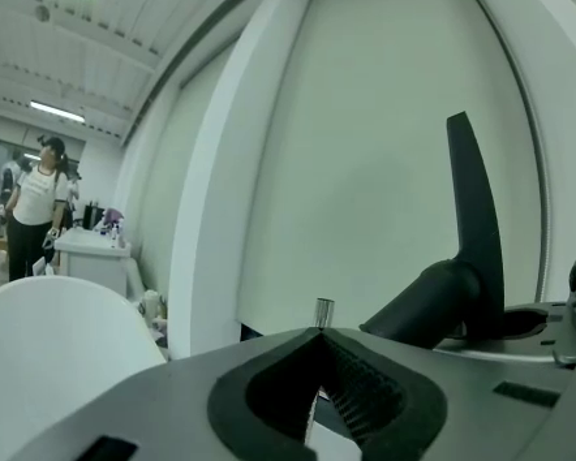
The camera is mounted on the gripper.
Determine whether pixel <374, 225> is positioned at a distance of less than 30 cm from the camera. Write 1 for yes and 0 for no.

0

